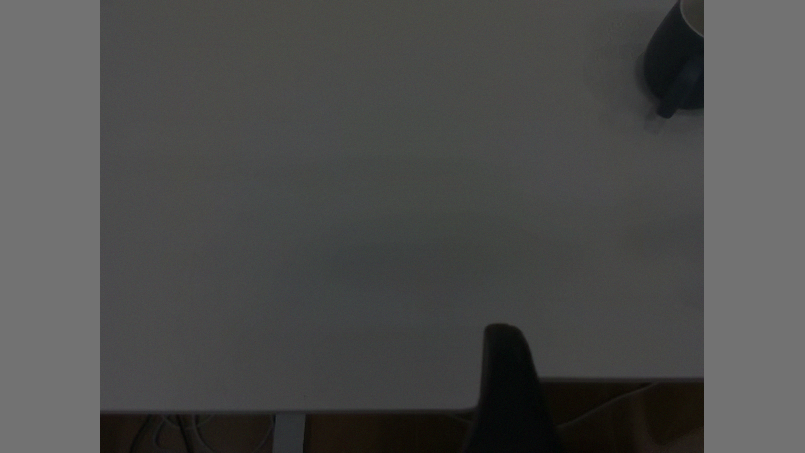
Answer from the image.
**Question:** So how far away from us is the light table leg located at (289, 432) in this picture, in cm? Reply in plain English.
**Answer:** Roughly 58.6 cm.

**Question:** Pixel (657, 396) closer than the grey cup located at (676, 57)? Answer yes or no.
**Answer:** no

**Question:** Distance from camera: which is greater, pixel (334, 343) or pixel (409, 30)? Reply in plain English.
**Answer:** Pixel (409, 30) lies farther out.

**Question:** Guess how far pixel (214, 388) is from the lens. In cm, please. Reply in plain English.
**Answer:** The depth is 46.0 cm.

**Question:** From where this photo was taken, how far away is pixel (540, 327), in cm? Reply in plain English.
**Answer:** 48.4 cm.

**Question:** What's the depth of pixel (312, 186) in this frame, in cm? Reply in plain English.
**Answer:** I'd estimate 53.5 cm.

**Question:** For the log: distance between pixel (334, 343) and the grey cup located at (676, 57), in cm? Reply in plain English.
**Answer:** My estimate is 38.3 cm.

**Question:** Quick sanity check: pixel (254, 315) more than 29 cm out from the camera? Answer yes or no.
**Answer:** yes

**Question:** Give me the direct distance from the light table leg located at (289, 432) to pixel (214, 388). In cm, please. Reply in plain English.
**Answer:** roughly 15.2 cm

